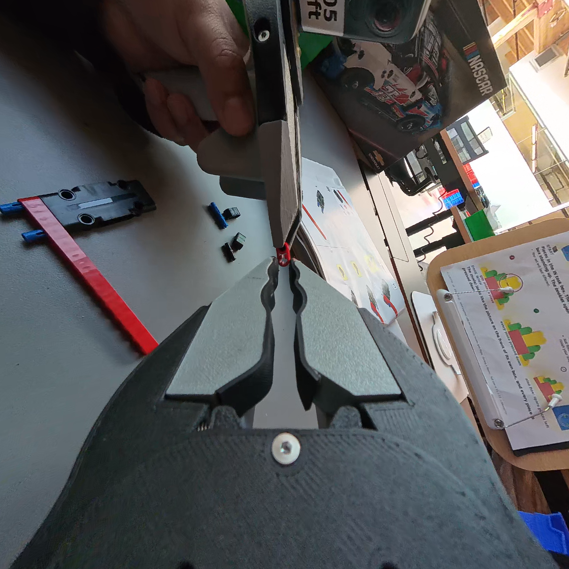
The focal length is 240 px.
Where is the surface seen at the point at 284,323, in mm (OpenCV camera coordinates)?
(0, 37, 227)

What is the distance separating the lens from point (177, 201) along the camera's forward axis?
19.2 cm

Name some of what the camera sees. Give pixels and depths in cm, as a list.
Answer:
- long red beam (83, 268): 13.0 cm
- black panel (95, 203): 14.4 cm
- wooden tray (436, 274): 40.6 cm

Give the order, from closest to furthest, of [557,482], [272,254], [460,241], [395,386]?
[395,386] < [272,254] < [557,482] < [460,241]

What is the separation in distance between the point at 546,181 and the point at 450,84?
6.865 meters

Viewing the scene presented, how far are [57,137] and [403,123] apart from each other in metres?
0.620

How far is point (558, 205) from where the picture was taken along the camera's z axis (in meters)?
4.832

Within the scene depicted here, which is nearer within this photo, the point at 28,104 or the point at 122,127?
the point at 28,104

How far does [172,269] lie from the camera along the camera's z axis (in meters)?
0.171

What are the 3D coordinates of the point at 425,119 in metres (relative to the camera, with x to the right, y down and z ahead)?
(0.306, -0.357, 0.517)

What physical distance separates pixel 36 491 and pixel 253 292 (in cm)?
12.2

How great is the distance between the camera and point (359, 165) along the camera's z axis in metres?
0.558

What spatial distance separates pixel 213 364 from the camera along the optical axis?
0.072 meters

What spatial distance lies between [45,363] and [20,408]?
0.74 inches

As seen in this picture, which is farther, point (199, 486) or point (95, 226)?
point (95, 226)

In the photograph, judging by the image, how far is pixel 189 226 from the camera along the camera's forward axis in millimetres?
192

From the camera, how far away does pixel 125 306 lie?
0.450ft

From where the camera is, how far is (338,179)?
423 mm
